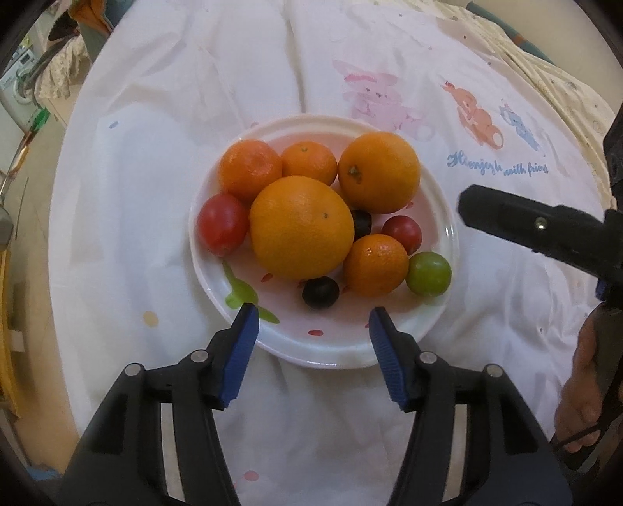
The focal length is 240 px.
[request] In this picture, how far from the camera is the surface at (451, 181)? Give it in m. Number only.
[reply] 0.207
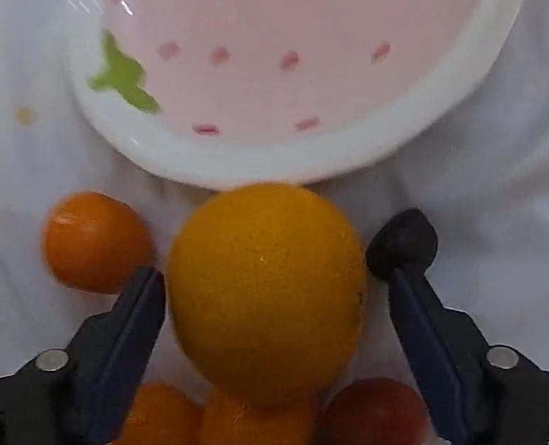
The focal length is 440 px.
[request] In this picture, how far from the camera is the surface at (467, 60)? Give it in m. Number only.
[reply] 0.117
